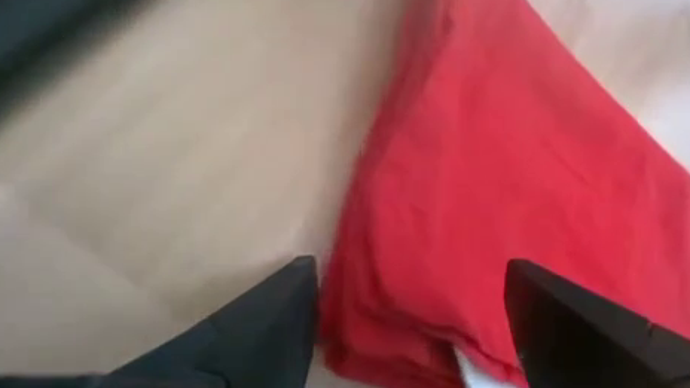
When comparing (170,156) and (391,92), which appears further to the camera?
(391,92)

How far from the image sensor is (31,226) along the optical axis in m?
0.07

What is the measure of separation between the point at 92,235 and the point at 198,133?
0.02 metres

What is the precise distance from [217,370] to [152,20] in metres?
0.06

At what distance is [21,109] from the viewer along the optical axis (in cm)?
6.7

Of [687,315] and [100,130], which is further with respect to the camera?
[687,315]

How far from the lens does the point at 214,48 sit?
0.08 meters

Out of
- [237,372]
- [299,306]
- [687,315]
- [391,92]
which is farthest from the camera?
[687,315]

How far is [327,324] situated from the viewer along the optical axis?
98 mm

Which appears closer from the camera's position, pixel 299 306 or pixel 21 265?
pixel 21 265

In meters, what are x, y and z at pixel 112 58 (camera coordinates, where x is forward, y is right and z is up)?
(0.074, -0.035, 0.020)

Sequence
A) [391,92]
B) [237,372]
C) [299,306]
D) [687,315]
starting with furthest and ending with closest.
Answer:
[687,315], [391,92], [299,306], [237,372]

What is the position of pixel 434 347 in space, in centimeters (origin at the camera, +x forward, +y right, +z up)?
(10.6, 2.0, -3.4)

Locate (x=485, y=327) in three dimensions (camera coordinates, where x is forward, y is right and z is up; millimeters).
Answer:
(110, 33, -31)

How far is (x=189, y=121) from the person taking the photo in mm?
79

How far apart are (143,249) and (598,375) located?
0.07 meters

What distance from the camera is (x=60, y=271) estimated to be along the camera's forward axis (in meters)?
0.07

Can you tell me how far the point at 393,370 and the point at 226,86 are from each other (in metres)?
0.07

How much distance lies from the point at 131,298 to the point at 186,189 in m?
0.02

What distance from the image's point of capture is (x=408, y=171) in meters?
0.10

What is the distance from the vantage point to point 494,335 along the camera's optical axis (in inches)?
4.41

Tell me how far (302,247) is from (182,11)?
46 mm

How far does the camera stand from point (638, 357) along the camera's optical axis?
0.06m
